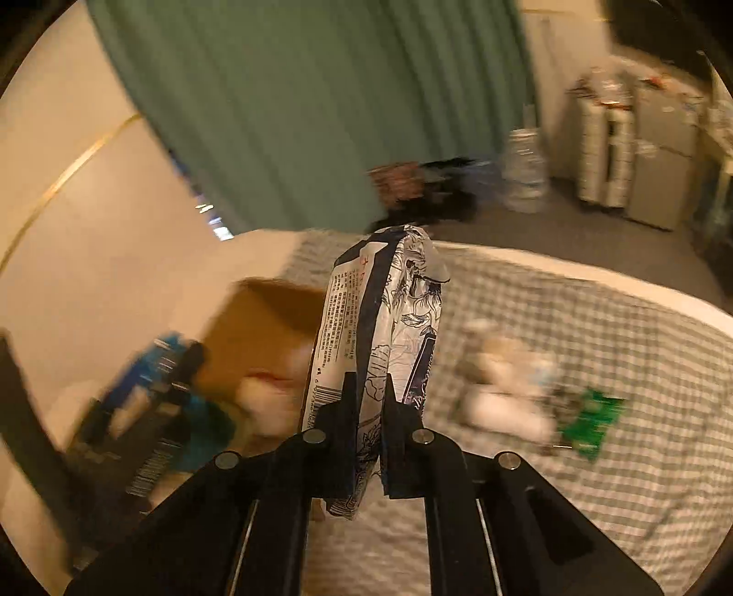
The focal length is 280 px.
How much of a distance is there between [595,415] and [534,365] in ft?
0.35

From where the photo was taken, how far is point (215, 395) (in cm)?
39.1

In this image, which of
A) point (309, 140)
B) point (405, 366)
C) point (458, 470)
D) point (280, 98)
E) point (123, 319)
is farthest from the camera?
point (309, 140)

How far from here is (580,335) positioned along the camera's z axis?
0.989 feet

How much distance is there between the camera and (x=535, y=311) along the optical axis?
0.35 metres

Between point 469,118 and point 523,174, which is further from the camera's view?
point 469,118

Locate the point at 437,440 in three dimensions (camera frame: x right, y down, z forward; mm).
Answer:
(21, 40, 78)

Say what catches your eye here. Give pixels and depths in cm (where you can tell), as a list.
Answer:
- checked bed (618, 349)
- floral tissue pack (380, 330): 11.0 cm
- box (257, 330): 44.6 cm

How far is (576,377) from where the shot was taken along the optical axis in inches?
10.88

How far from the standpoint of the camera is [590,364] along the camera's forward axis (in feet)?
0.90

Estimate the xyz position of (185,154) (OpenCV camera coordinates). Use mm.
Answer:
(-592, -503, 683)

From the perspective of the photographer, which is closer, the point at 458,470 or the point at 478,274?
the point at 458,470

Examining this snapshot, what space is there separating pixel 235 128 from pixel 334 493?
1.14 m

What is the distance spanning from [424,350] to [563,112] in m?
1.89

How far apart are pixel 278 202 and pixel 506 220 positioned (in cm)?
114.8

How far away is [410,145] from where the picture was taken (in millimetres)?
1769

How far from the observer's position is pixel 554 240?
1.16 meters

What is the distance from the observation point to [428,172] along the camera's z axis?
178.2 centimetres
